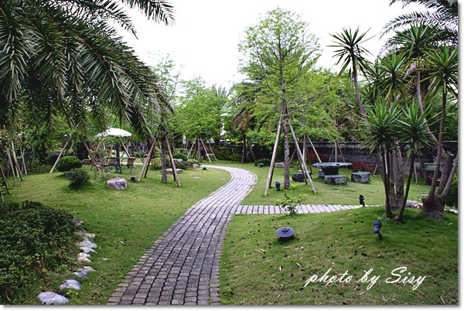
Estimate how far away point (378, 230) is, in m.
4.940
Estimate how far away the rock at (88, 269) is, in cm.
438.0
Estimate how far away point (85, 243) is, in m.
4.930
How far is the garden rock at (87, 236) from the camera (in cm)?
530.0
